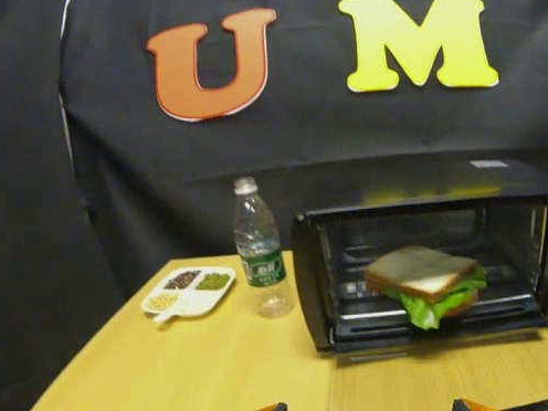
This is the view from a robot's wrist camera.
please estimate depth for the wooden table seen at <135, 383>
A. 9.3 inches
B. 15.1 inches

B.

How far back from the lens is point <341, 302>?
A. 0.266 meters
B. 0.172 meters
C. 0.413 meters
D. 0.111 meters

C.

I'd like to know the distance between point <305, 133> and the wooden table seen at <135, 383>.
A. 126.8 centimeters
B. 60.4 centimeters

B.

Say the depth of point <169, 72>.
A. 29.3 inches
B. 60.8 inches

A.

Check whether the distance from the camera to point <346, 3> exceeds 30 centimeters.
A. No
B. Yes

B.

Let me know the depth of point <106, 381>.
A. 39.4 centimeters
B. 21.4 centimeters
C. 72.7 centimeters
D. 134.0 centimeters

A.

